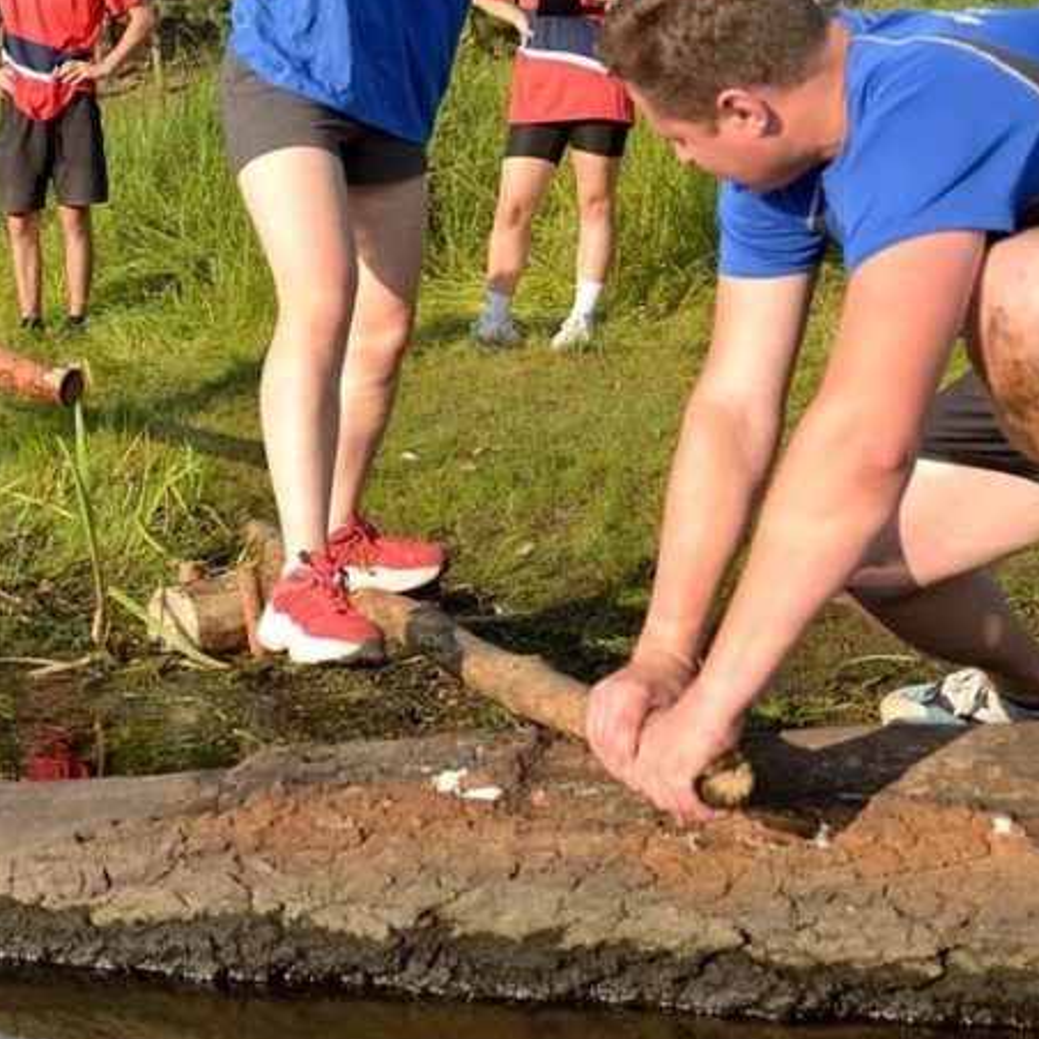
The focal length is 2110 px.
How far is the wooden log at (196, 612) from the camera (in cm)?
480.1
